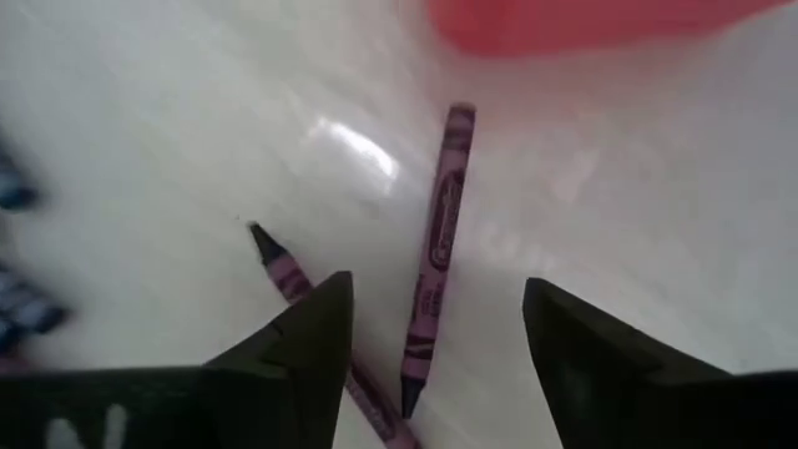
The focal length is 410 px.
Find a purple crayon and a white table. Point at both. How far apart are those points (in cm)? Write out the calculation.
Purple crayon: at (437, 251), depth: about 11.9 cm
White table: at (163, 137), depth: about 12.3 cm
Offset across the image: about 9.0 cm
Depth offset = 12.3 - 11.9 = 0.4 cm
Distance = sqrt(offset across the image^2 + depth offset^2) = sqrt(9.0^2 + 0.4^2) = 9.0 cm
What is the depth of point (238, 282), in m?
0.121
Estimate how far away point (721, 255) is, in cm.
12.5
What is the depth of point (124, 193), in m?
0.121
